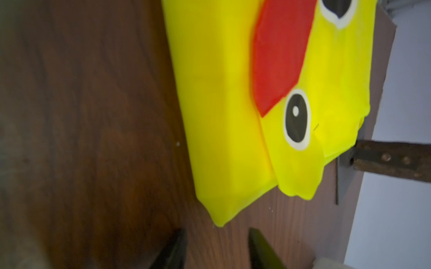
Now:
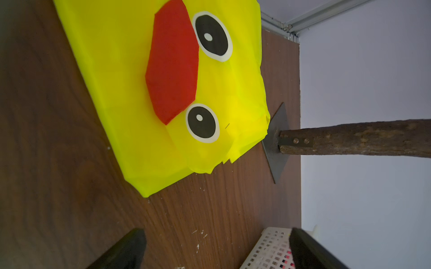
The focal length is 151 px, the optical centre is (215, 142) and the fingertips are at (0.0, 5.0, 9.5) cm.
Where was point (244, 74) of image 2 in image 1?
[356, 53]
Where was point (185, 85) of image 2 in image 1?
[294, 57]
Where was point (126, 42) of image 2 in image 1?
out of view
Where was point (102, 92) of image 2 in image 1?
[189, 51]
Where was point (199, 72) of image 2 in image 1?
[309, 40]
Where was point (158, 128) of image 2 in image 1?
[252, 120]
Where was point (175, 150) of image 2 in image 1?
[267, 157]
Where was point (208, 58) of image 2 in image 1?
[323, 19]
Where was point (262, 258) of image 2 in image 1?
out of view
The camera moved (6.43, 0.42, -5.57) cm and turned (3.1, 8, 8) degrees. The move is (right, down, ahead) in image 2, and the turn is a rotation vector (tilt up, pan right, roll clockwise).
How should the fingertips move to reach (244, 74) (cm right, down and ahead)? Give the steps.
Same point in image 1: (356, 53)
Lens distortion: small
Without the rotation = (356, 53) rotated by (-3.1, -8, -8) degrees = (307, 57)
Shift in x = 307 − 244 = 63 px
Pixels from centre = 307 − 215 = 92 px
Depth = (focal length × move right − pixels from centre × move ahead) / shift = (151 × 6.43 − 92 × (-5.57)) / 63 = (970.93 − (-512.44)) / 63 = 1483.37 / 63 = 23.5 cm
Right of the camera ≈ 4.5 cm
Down from the camera ≈ -9.9 cm
From the fingertips = (right, down, depth) − fingertips = (4.5, -9.9, 23.5) − (0.0, 5.0, 9.5) = (4.5, -14.9, 14.0) cm
Between the fingers? no
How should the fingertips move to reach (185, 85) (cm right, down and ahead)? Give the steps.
Same point in image 1: (294, 57)
Lens distortion: small
Without the rotation = (294, 57) rotated by (-3.1, -8, -8) degrees = (256, 64)
Shift in x = 256 − 185 = 71 px
Pixels from centre = 256 − 215 = 41 px
Depth = (focal length × move right − pixels from centre × move ahead) / shift = (151 × 6.43 − 41 × (-5.57)) / 71 = (970.93 − (-228.37)) / 71 = 1199.3 / 71 = 16.9 cm
Right of the camera ≈ -3.4 cm
Down from the camera ≈ -6.0 cm
From the fingertips = (right, down, depth) − fingertips = (-3.4, -6.0, 16.9) − (0.0, 5.0, 9.5) = (-3.4, -11.0, 7.4) cm
Between the fingers? no
